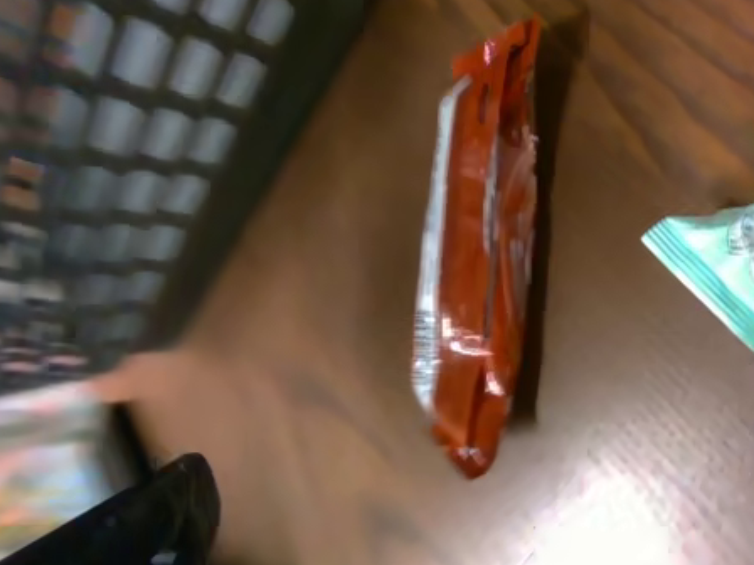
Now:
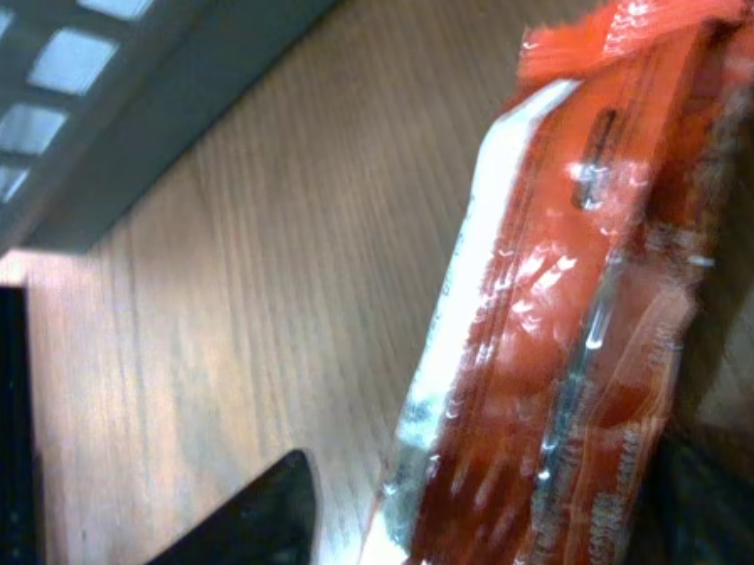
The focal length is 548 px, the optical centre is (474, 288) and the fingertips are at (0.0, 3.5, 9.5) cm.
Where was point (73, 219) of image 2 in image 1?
[174, 312]
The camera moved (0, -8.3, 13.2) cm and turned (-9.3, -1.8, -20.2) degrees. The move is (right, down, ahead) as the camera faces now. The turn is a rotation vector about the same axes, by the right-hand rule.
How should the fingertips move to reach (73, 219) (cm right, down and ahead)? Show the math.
Match in image 1: (174, 312)
Lens distortion: small
With the camera's turn undone = (174, 312) rotated by (9.3, 1.8, 20.2) degrees = (215, 122)
Shift in x = 215 - 73 = 142 px
Pixels from centre = 215 - 474 = -259 px
Depth = (focal length × move right - pixels from centre × move ahead) / shift = (548 × 0 - (-259) × 13.2) / 142 = (0 - (-3418.8)) / 142 = 3418.8 / 142 = 24.1 cm
Right of the camera ≈ -17.9 cm
Down from the camera ≈ -3.1 cm
Offset = (right, down, depth) - fingertips = (-17.9, -3.1, 24.1) - (0.0, 3.5, 9.5) = (-17.9, -6.6, 14.6) cm
Between the fingers? no
